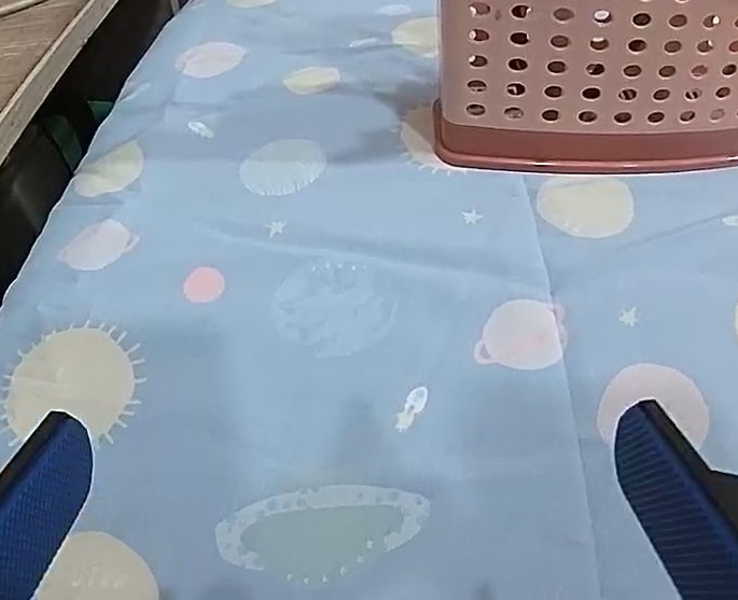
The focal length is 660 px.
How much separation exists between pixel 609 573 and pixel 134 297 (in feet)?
0.76

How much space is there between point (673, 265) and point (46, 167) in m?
0.51

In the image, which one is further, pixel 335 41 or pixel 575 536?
pixel 335 41

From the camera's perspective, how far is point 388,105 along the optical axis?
0.38 m

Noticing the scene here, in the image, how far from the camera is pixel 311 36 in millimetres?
432

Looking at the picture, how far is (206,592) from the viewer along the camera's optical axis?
212 millimetres

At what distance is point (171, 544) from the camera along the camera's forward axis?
223 millimetres

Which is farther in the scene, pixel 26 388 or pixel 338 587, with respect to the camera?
pixel 26 388

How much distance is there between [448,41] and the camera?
29.1 centimetres

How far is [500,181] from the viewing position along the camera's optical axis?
330 millimetres

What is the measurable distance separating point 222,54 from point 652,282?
1.025 ft

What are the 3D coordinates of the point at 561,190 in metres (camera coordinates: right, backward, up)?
(0.098, -0.323, 0.054)

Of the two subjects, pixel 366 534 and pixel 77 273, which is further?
pixel 77 273

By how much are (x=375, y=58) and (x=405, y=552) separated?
30.8 centimetres

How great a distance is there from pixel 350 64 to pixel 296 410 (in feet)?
0.80

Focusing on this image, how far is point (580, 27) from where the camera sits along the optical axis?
10.66 inches

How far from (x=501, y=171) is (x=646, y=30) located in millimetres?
105

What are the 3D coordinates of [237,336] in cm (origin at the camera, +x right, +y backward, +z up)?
(-5.6, -28.0, -1.6)

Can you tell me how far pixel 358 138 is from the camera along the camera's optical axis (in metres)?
0.36

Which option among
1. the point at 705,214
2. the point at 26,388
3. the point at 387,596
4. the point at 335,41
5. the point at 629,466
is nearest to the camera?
the point at 629,466

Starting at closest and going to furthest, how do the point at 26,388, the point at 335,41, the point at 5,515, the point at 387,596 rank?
the point at 5,515
the point at 387,596
the point at 26,388
the point at 335,41

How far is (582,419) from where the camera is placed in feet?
0.80

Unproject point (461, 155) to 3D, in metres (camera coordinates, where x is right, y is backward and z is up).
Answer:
(0.049, -0.340, 0.075)
